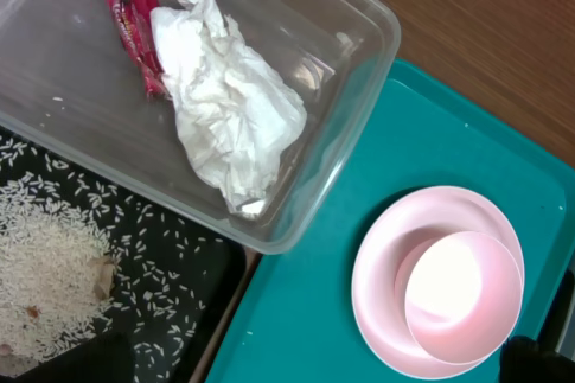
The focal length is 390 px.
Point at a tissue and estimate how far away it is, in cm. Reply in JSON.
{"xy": [240, 110], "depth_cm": 30.1}
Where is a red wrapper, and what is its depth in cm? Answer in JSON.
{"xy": [142, 57], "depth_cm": 27.8}
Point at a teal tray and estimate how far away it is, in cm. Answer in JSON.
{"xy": [298, 374], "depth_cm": 35.9}
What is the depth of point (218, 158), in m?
0.29
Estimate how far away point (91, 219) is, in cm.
31.0
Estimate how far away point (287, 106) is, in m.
0.31
